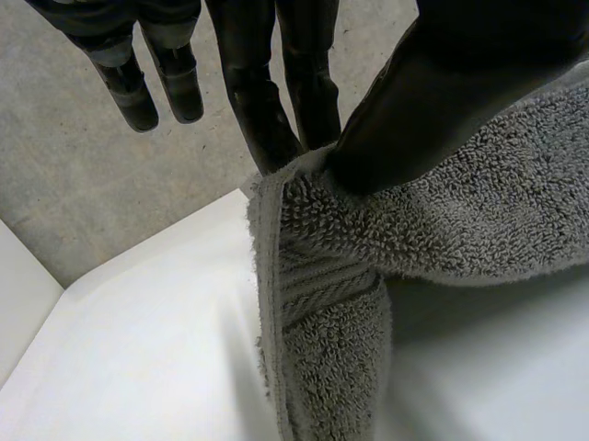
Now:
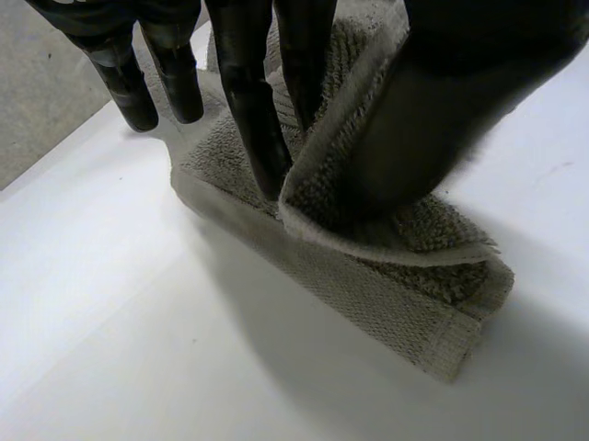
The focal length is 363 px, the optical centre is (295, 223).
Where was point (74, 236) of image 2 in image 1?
[202, 326]
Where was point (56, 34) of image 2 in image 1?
[214, 132]
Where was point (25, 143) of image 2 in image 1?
[164, 211]
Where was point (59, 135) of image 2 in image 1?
[191, 209]
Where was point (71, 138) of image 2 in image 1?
[200, 214]
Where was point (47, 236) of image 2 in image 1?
[178, 317]
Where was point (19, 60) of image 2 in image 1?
[182, 148]
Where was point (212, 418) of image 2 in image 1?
out of view
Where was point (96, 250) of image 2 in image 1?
[221, 348]
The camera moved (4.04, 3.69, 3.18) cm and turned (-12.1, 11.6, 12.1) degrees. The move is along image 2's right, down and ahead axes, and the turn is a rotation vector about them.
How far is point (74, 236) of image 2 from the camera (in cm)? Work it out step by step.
In image 1: (202, 326)
Lens distortion: small
Corrected for the turn = (202, 326) rotated by (12.1, -11.6, -12.1) degrees = (142, 277)
Shift in x = 142 - 74 = 68 px
Pixels from centre = 142 - 295 = -153 px
Depth = (focal length · move right - pixels from centre · move ahead) / shift = (363 · 4.04 - (-153) · 3.18) / 68 = (1466.52 - (-486.54)) / 68 = 1953.06 / 68 = 28.7 cm
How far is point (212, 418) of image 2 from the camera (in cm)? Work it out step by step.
In image 1: out of view, so can't triangulate
Depth ≈ 16.2 cm
